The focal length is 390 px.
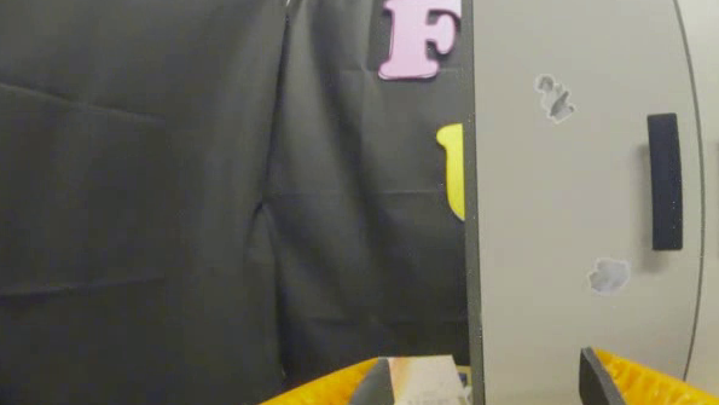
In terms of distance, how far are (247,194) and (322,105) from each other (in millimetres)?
398

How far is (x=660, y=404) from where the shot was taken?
0.260 feet

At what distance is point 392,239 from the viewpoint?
113.7 cm

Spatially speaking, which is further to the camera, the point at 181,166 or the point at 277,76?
the point at 277,76

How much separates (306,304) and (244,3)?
3.703 feet

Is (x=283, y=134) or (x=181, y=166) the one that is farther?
(x=283, y=134)

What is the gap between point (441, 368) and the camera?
81.3 centimetres

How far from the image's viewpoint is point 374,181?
1.161 meters

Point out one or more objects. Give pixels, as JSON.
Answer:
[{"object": "pale grey shoe cabinet", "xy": [596, 210]}]

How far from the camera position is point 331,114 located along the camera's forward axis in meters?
1.215

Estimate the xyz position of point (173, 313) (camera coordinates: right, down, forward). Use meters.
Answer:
(-0.508, 0.328, 0.898)

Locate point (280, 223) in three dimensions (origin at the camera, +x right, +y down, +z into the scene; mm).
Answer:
(-255, 76, 1225)

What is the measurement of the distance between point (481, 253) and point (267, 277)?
865 millimetres

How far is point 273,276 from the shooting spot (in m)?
1.217

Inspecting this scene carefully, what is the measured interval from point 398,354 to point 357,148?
74.1 cm

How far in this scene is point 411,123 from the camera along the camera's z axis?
3.761 feet

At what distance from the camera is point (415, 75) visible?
1162mm
